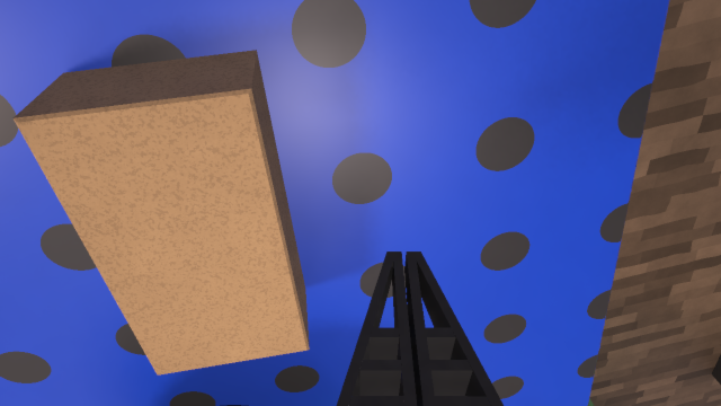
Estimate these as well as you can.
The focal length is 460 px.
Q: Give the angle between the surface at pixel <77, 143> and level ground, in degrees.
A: Approx. 0°
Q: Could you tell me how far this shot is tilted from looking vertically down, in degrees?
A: Approx. 36°
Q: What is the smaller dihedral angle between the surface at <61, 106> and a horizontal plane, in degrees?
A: Approx. 90°
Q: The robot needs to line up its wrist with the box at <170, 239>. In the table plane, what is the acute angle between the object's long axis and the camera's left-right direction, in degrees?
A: Approx. 86°
